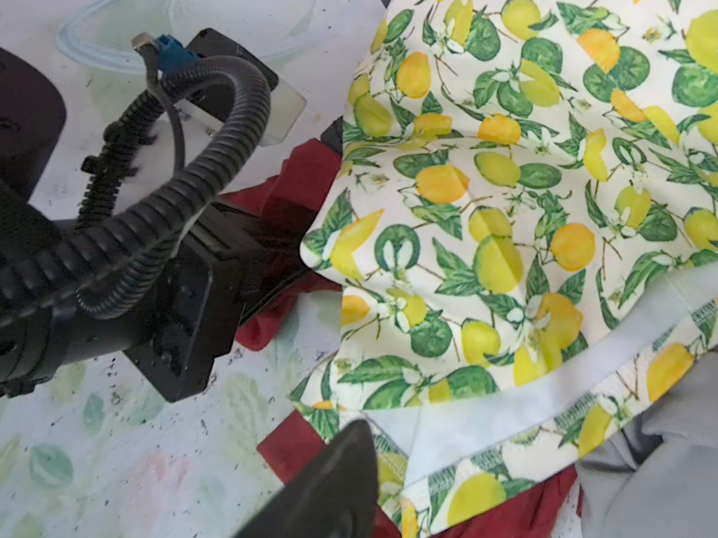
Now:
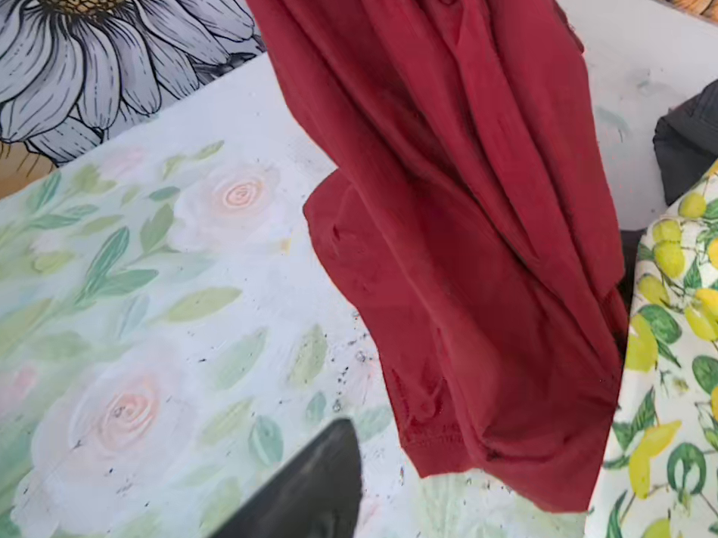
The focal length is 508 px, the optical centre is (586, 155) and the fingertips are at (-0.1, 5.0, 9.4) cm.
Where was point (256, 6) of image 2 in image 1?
out of view
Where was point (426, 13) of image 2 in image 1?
out of view
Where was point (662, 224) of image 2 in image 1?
[356, 81]
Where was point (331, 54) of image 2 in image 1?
out of view
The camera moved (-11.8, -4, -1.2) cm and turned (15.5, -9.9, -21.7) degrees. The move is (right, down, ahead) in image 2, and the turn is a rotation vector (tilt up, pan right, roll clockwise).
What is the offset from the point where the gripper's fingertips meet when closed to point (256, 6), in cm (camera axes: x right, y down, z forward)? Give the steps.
Match in image 1: out of view, so can't triangulate
Depth ≈ 16.4 cm
Right of the camera ≈ -10.7 cm
Down from the camera ≈ -4.5 cm
Offset = (right, down, depth) - fingertips = (-10.7, -4.5, 16.4) - (-0.1, 5.0, 9.4) = (-10.6, -9.5, 7.0) cm
Is that point where the fingertips would close? no
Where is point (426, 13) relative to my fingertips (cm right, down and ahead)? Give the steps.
Match in image 1: out of view, so can't triangulate
Depth ≈ 17.8 cm
Right of the camera ≈ -5.6 cm
Down from the camera ≈ -4.7 cm
Offset = (right, down, depth) - fingertips = (-5.6, -4.7, 17.8) - (-0.1, 5.0, 9.4) = (-5.5, -9.7, 8.4) cm
Is that point where the fingertips would close? no
